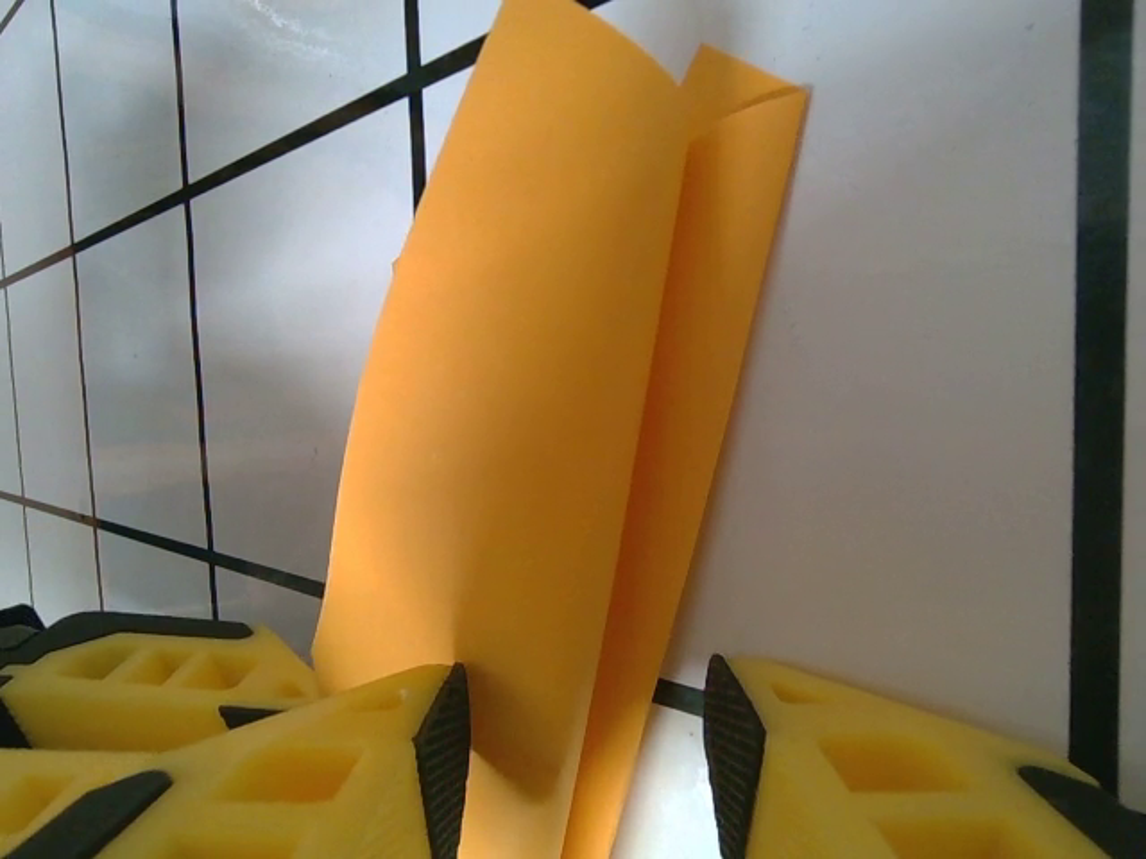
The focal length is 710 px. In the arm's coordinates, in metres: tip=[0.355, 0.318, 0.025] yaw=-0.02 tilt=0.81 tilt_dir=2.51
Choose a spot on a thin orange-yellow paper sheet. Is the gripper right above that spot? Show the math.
Thin orange-yellow paper sheet: at (498, 428)
Spot straight below the gripper: (615, 684)
Error right in the picture ≈ -0.011 m
Error up in the picture ≈ 0.036 m
Picture right, in the arm's axes = (cos(yaw), sin(yaw)) = (cos(-0.02), sin(-0.02)) = (1.000, -0.020)
Picture up, in the arm's axes = (-sin(yaw), cos(yaw)) = (0.020, 1.000)
Move = error right * picture right + error up * picture up = -0.011 * (1.000, -0.020) + 0.036 * (0.020, 1.000) = (-0.010, 0.036) m
Target = tip + move = (0.355, 0.318) + (-0.010, 0.036) = (0.345, 0.354) m
Length of the move = sqrt((-0.010)^2 + 0.036^2) = 0.037 m
Lined up (within 0.02 m)? 0.037 >= 0.02, so no
